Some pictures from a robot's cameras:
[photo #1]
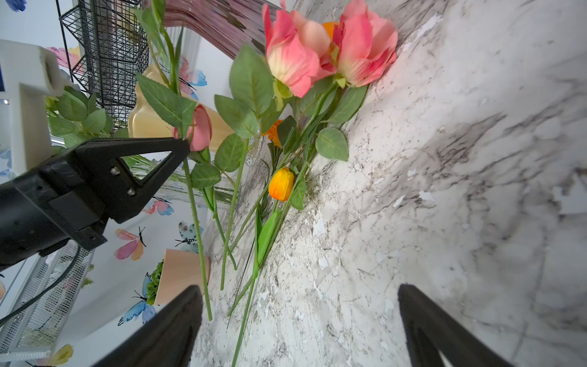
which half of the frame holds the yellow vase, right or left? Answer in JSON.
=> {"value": "left"}
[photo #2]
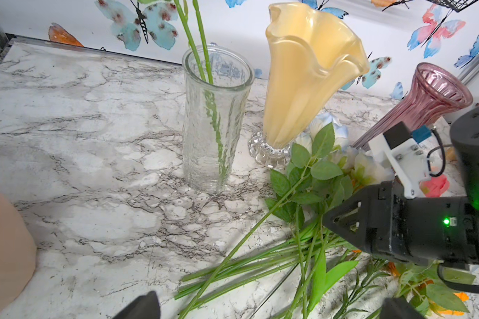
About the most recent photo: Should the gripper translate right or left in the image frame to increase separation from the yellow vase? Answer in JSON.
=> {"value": "left"}
